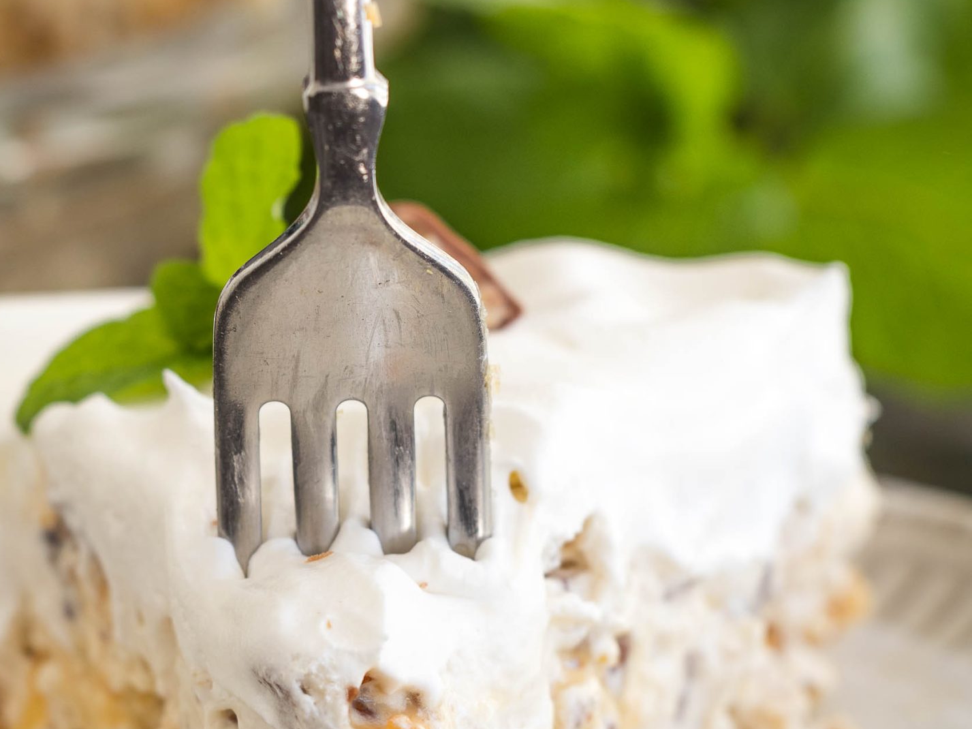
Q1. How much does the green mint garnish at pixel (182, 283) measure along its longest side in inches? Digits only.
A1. 1.6

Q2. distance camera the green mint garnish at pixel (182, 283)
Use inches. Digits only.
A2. 12.0

